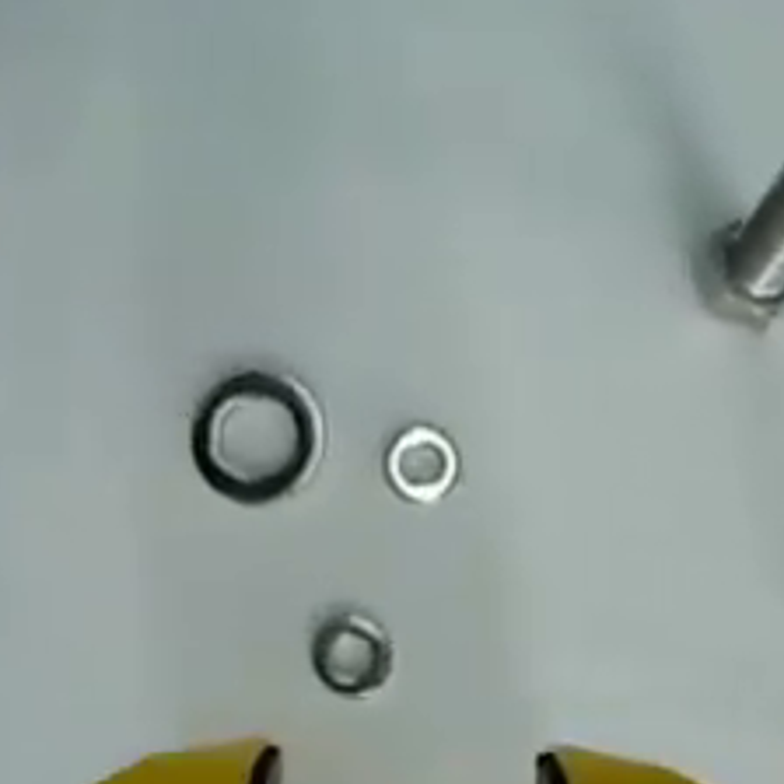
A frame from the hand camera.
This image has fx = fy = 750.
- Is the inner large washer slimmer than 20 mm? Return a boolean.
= false
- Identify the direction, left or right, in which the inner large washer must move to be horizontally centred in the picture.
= right
